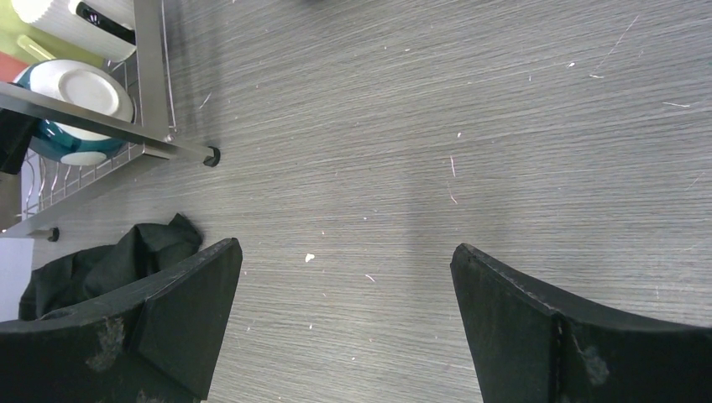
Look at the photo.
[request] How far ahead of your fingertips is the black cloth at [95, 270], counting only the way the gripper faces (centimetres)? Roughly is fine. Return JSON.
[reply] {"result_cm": 13}
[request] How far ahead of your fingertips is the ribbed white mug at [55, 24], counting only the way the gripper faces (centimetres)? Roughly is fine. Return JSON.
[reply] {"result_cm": 30}
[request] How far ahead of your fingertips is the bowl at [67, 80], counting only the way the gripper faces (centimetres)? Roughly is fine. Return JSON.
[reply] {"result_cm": 24}
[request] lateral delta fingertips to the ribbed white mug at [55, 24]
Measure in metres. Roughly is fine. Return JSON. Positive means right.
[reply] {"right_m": -0.30}
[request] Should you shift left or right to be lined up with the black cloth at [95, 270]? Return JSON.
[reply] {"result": "left"}
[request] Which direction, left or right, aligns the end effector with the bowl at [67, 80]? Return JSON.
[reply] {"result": "left"}
